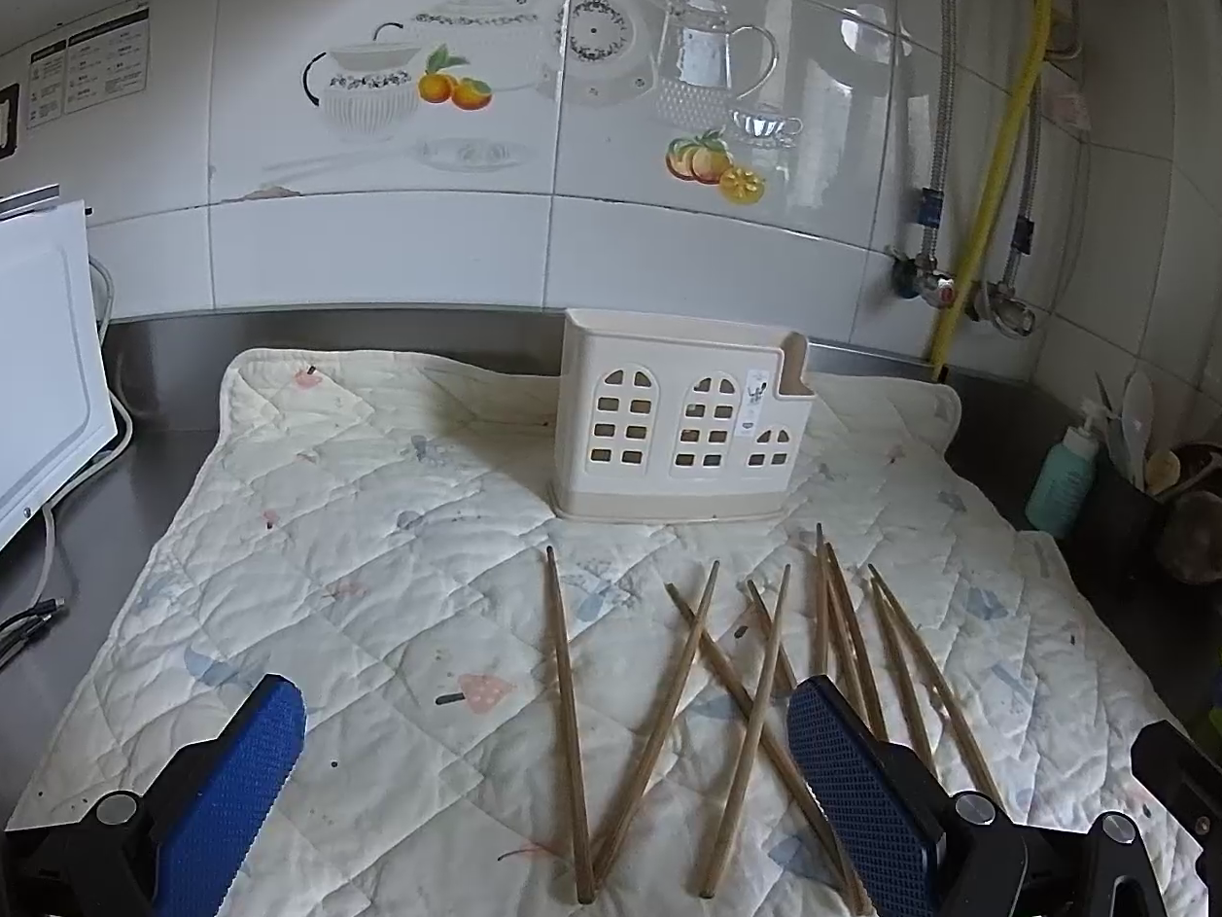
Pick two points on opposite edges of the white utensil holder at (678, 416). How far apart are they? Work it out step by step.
Actual size ≈ 15.5 cm
Edges: (676, 520), (693, 319)
Size in the image = √((693 − 676)² + (520 − 319)²) = 202 px
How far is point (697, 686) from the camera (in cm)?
31.1
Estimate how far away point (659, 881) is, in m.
0.211
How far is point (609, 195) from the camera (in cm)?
48.8
